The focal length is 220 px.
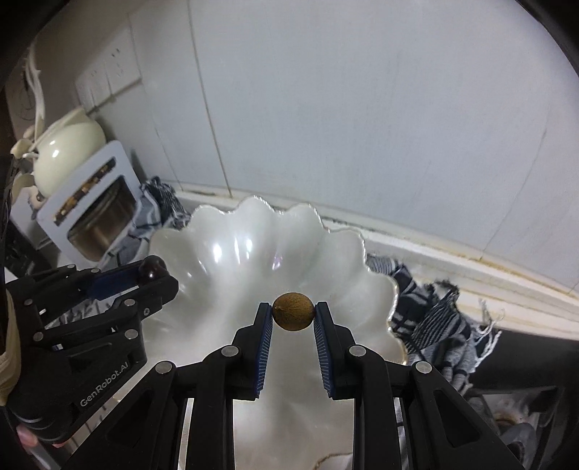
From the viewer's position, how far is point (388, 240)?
24.0 cm

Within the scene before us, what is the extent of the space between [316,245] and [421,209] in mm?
120

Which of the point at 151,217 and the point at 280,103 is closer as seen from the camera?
the point at 280,103

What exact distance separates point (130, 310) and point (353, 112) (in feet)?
0.69

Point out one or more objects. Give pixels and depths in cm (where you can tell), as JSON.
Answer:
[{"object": "dark stove", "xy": [525, 416]}, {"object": "plum", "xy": [152, 267], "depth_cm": 13.9}, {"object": "small brown fruit", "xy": [292, 311], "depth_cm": 11.0}, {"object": "cream teapot", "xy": [69, 151]}]

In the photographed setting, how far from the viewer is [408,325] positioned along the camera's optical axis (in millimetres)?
195

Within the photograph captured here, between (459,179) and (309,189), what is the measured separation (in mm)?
160

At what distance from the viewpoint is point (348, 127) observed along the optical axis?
0.17m

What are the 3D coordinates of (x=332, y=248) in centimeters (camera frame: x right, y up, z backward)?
(4.1, 0.0, -22.8)

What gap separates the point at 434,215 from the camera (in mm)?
199

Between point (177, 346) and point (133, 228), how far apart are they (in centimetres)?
22.1

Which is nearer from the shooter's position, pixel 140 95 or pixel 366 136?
pixel 366 136

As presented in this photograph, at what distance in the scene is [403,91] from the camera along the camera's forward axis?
12.5cm

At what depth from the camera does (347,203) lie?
238 mm

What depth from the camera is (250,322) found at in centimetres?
22.5

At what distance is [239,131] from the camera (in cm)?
21.3

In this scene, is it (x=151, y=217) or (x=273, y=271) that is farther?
(x=151, y=217)

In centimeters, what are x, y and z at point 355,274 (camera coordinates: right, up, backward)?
(6.1, -2.5, -20.8)
